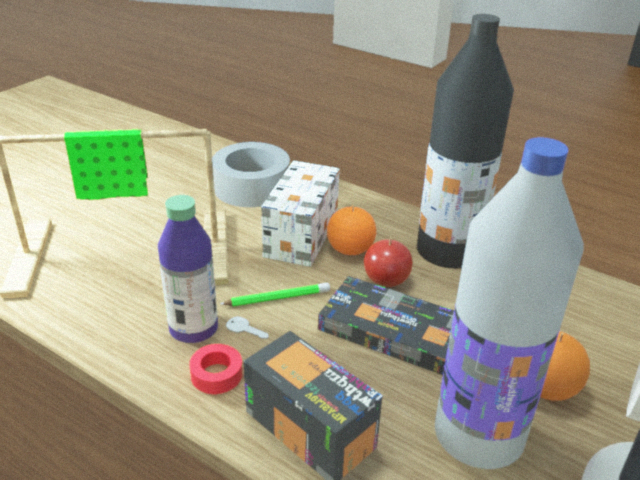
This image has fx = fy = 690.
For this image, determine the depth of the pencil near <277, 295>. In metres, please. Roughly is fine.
Around 0.83 meters.
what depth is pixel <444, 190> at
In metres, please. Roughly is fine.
Around 0.83 meters.
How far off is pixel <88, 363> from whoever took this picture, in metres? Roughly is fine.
Around 0.74 meters.
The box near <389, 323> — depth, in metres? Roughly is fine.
Around 0.76 meters.
